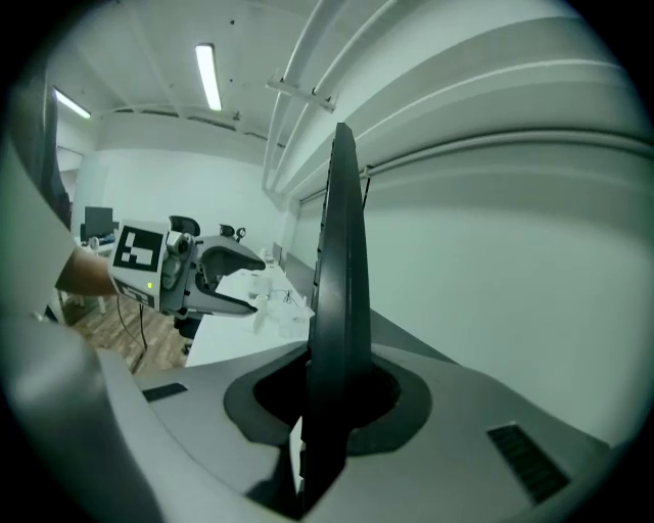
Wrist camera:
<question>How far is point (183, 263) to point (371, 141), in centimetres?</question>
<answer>104.5cm</answer>
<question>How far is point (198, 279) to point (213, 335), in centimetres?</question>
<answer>52.2cm</answer>
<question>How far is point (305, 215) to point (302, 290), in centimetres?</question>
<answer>140.7cm</answer>
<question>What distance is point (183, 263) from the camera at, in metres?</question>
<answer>0.152m</answer>
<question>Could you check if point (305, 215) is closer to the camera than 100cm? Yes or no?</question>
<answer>No</answer>
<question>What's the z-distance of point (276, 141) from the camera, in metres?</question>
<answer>1.325m</answer>
